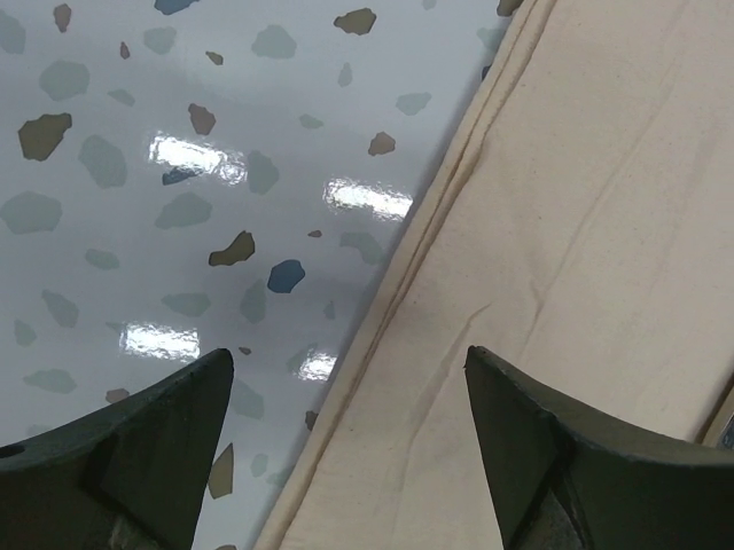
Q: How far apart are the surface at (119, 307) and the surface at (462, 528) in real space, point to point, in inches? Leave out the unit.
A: 7.4
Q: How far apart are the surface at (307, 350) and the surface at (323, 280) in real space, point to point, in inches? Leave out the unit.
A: 1.2
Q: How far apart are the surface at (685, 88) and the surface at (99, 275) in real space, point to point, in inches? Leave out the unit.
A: 9.9
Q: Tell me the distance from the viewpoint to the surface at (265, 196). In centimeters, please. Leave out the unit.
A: 17.0
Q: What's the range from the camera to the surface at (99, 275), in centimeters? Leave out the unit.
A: 16.5
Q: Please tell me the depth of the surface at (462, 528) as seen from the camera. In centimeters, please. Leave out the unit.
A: 22.0
